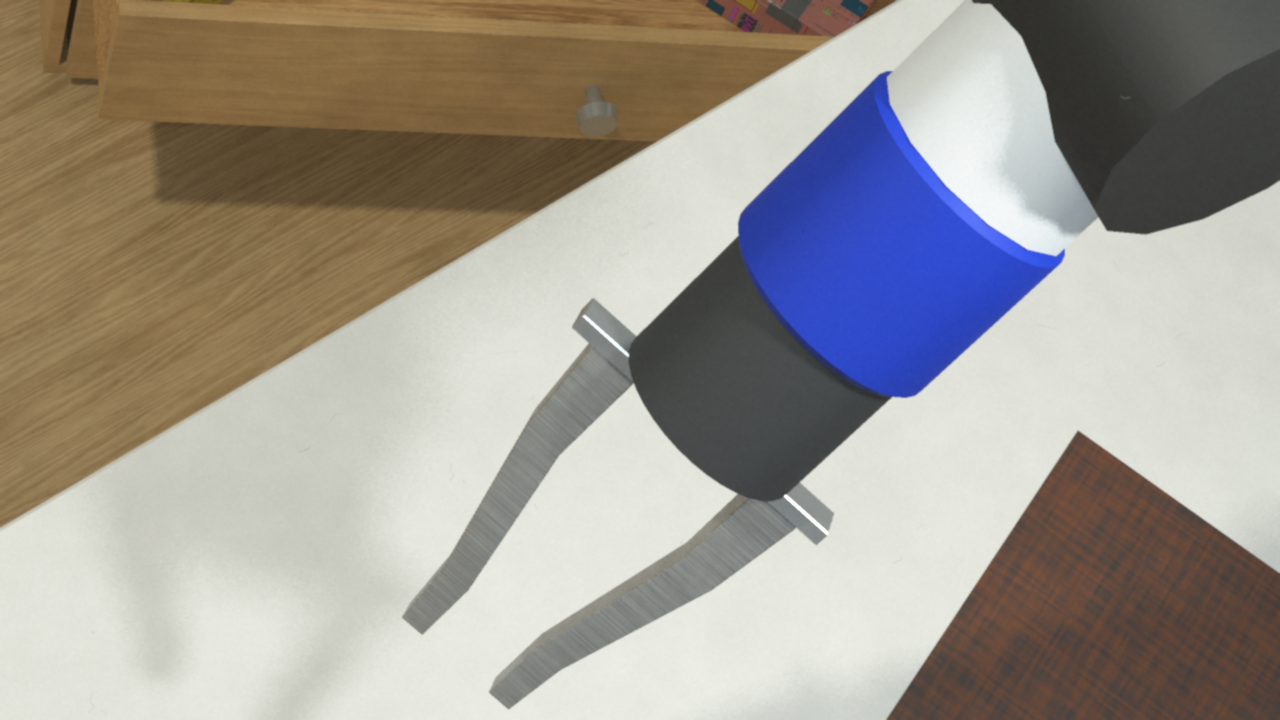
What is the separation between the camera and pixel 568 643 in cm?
87.6

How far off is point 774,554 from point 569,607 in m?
0.089

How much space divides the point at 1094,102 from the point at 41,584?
45.3 centimetres

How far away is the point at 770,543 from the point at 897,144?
0.142 metres

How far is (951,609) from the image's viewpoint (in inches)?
43.37

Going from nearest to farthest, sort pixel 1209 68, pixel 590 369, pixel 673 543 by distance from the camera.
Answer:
1. pixel 1209 68
2. pixel 590 369
3. pixel 673 543

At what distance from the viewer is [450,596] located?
0.878 m

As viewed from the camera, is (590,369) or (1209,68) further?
(590,369)

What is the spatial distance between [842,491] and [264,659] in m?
0.246

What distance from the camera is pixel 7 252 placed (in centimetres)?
184.1

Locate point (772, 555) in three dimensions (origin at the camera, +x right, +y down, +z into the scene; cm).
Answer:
(5.1, 7.6, 109.1)

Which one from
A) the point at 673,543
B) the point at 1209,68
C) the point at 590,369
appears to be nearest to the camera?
the point at 1209,68

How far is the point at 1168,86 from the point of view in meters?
0.708

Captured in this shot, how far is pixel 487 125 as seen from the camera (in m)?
1.823

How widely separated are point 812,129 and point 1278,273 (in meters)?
0.218

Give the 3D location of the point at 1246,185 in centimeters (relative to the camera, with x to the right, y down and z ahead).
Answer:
(16.7, -4.8, 77.5)

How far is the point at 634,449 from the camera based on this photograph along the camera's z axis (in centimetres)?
109.9

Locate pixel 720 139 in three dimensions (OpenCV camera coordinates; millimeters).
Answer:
(34, -93, 1191)

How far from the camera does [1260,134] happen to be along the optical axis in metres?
0.746

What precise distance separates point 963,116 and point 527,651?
0.238 meters

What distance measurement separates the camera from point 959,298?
0.774m

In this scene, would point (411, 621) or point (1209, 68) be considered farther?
point (411, 621)
